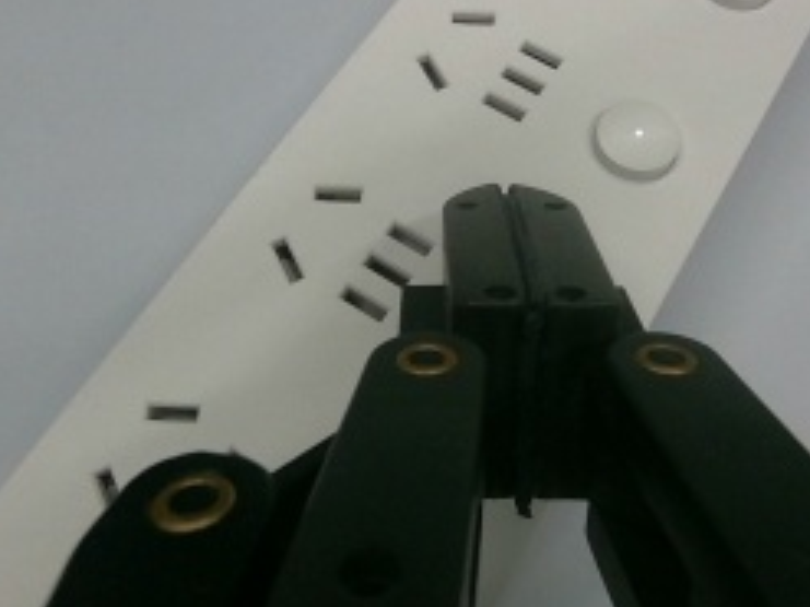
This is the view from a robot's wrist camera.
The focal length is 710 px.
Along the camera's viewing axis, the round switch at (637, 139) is 5 in out.
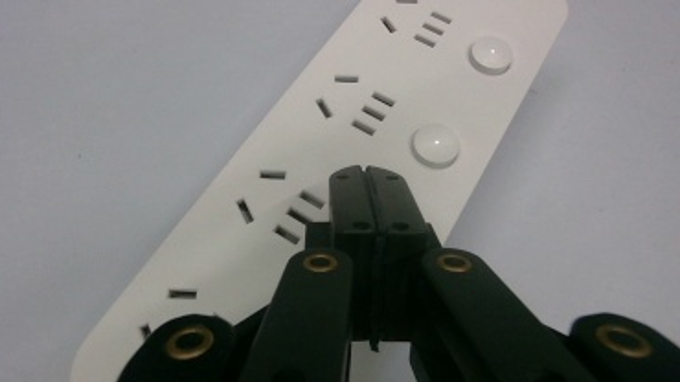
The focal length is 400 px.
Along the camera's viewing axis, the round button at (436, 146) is 5 in out.
